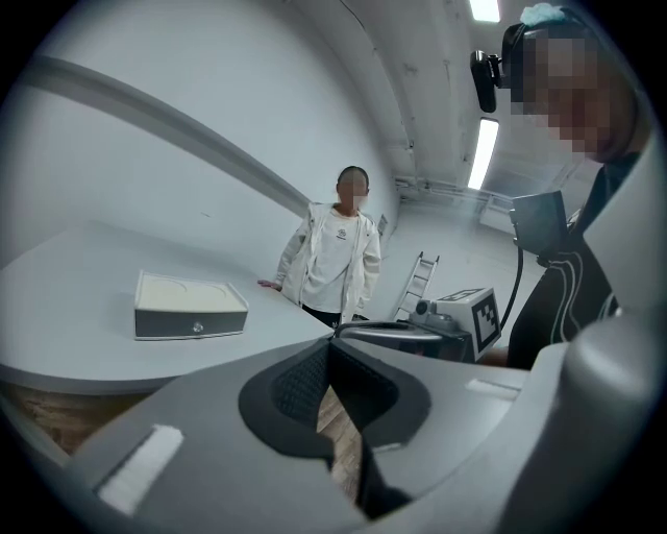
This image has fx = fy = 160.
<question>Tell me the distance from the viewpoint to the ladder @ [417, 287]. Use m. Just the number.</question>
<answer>2.721</answer>
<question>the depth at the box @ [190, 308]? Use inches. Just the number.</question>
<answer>9.2</answer>
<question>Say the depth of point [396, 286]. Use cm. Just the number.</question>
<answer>291.8</answer>
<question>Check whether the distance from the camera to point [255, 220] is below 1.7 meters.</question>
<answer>Yep.</answer>
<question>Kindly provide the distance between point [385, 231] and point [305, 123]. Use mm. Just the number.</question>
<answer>2283</answer>
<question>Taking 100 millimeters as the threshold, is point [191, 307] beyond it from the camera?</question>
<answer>Yep.</answer>
